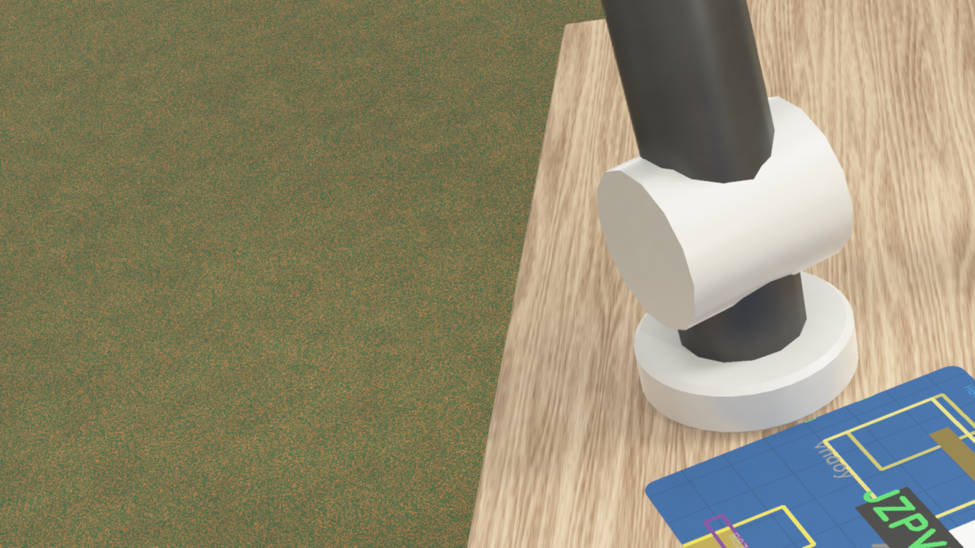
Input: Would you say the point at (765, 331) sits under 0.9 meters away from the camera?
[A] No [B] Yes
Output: A
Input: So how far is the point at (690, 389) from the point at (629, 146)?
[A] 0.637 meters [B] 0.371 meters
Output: B
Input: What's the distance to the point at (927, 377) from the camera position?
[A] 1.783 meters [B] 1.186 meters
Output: B
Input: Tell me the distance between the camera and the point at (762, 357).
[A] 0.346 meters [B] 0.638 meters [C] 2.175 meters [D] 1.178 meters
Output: D
